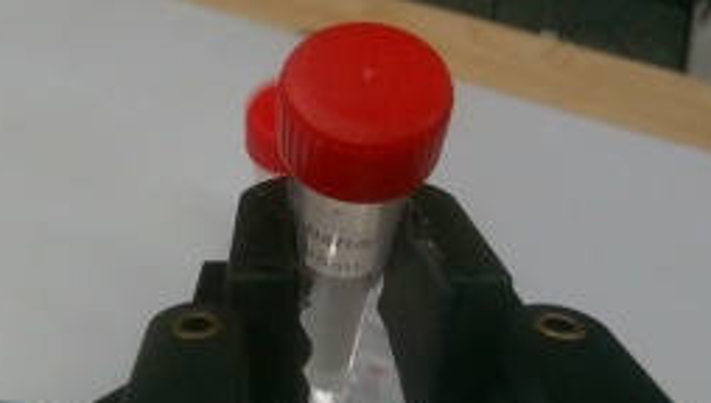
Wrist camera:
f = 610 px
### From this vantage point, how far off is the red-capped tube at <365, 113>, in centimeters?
It's about 5.6 cm away.

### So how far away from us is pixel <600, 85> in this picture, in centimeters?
Pixel <600, 85> sits about 39.3 cm away.

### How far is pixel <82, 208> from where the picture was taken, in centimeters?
Somewhere near 25.8 cm.

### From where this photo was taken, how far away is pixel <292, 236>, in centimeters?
Its depth is about 8.2 cm.

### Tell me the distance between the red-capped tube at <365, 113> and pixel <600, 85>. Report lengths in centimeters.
The distance is about 37.3 cm.

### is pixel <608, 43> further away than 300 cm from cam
no

